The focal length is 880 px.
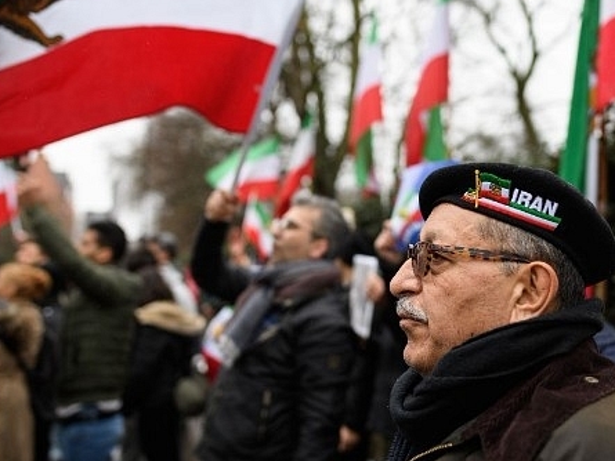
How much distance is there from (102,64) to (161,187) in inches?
1271

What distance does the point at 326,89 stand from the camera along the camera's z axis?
55.9 ft

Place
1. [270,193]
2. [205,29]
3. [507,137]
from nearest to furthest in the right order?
[205,29]
[270,193]
[507,137]

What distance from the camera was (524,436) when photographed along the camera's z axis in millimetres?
1566

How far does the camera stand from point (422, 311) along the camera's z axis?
2.01 meters

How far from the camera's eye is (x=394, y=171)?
16.1m

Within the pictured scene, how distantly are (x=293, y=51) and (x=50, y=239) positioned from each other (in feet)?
38.5

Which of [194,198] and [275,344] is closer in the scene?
[275,344]

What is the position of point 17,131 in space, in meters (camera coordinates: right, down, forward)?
(-1.04, -0.36, 3.19)

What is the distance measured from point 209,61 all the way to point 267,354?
4.57 ft

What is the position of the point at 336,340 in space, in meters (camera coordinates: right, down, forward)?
(0.14, 0.51, 4.11)

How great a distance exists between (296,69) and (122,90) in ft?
43.6

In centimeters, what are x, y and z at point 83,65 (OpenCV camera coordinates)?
(-83, -62, 331)

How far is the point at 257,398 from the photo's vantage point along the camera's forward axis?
4057 mm

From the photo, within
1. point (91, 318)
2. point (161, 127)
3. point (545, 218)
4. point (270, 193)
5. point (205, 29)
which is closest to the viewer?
point (545, 218)

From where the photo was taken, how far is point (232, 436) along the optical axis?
4.04 m

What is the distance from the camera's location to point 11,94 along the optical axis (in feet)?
10.5

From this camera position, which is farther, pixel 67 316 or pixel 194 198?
pixel 194 198

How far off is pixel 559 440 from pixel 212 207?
2550 millimetres

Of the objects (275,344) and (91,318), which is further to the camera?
(91,318)

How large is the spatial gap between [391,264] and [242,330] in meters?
0.79

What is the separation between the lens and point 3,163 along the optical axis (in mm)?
6512

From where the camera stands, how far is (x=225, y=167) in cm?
819
